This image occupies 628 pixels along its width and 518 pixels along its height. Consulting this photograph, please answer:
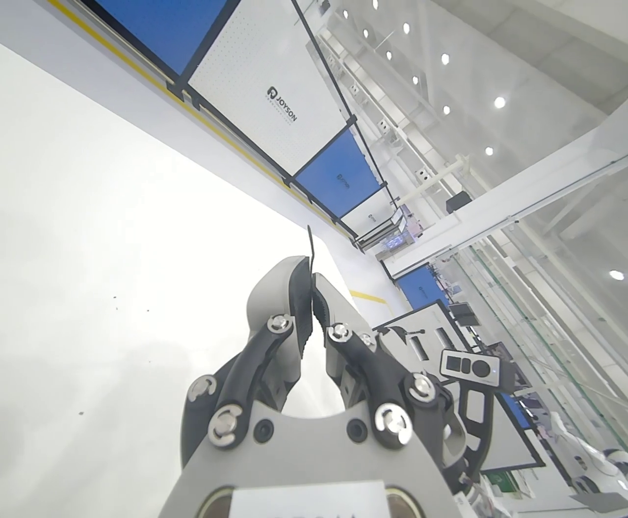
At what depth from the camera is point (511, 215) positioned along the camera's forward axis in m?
3.097

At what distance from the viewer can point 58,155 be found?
221mm

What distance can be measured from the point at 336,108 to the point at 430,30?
4197 mm

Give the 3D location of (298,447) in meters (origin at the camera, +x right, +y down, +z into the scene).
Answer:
(-0.004, 0.048, 0.061)

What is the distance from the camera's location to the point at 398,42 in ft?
15.213

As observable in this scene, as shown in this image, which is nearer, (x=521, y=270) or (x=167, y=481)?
(x=167, y=481)

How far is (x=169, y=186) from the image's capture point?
32.6cm

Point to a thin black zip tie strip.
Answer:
[310, 244]

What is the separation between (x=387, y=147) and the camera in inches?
205.85

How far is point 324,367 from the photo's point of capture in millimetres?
411

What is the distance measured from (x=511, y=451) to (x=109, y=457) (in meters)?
1.288

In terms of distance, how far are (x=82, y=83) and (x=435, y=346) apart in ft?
7.172

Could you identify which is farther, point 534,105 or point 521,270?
point 521,270

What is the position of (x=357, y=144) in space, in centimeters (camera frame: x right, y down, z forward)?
(51.0, -144.9, 245.2)

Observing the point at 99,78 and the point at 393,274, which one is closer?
the point at 99,78

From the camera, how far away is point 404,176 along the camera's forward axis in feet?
16.478

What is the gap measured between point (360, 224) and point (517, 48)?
342.1 centimetres

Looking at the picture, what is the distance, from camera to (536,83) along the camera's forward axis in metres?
3.060
